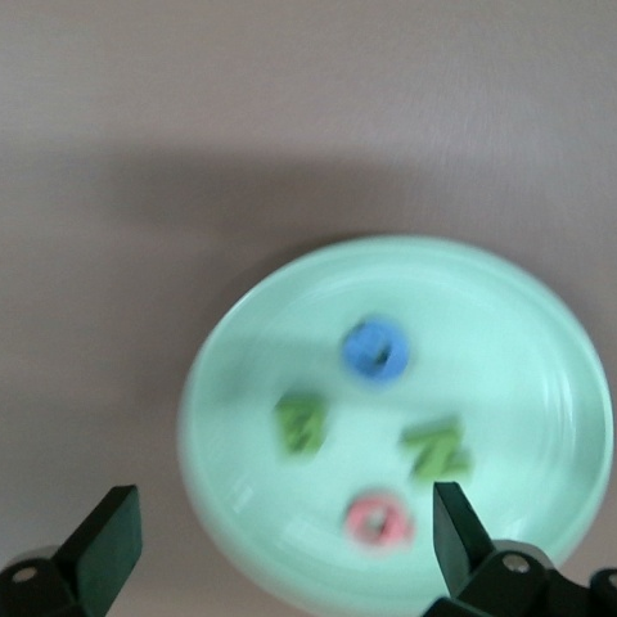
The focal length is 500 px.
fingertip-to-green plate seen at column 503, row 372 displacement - 10.1 cm to the right, 2.0 cm up, 8.1 cm forward.
